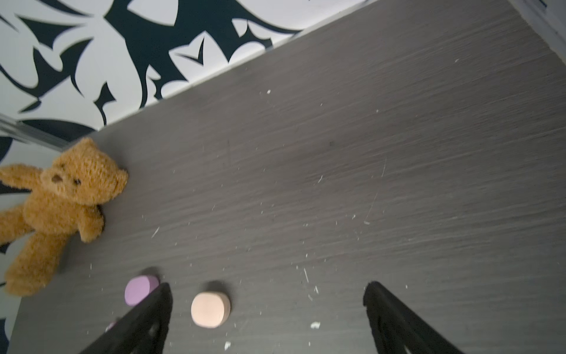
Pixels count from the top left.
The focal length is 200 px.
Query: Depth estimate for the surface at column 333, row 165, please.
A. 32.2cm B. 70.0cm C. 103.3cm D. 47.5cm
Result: A
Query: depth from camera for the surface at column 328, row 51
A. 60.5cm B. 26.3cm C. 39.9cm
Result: C
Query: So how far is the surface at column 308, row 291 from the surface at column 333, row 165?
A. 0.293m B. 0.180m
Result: B
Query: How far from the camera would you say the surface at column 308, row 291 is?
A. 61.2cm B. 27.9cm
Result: B
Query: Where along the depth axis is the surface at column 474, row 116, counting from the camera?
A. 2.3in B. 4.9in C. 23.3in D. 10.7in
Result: D
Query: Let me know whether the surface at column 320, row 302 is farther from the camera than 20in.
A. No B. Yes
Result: A
